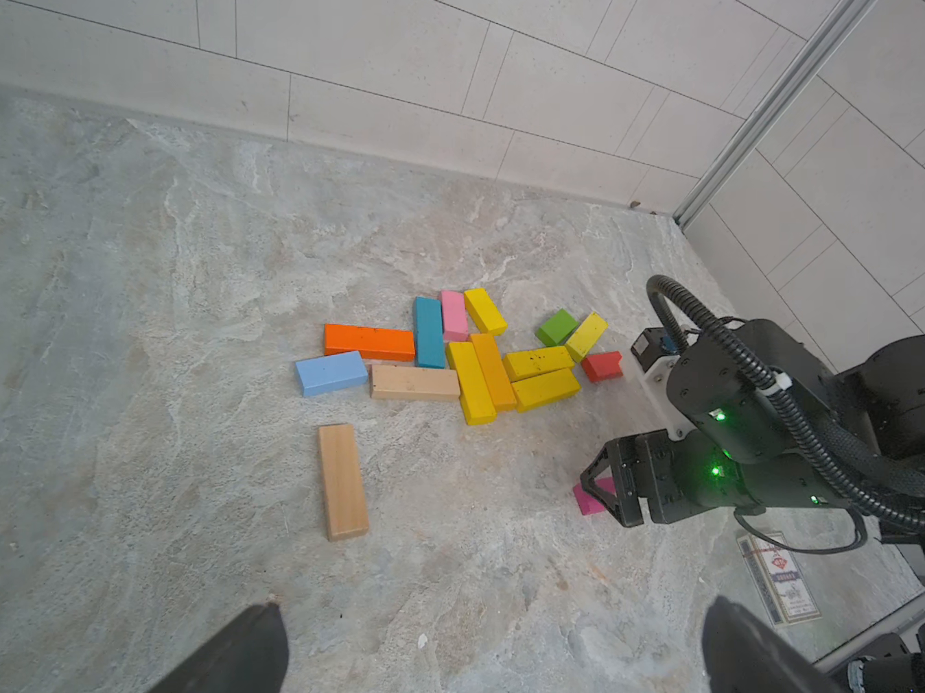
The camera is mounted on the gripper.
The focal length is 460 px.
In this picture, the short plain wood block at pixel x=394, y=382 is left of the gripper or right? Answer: Left
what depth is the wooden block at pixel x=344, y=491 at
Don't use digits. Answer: Thirty-six centimetres
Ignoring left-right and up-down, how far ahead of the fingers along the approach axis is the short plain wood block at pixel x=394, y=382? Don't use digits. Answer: Thirty-two centimetres
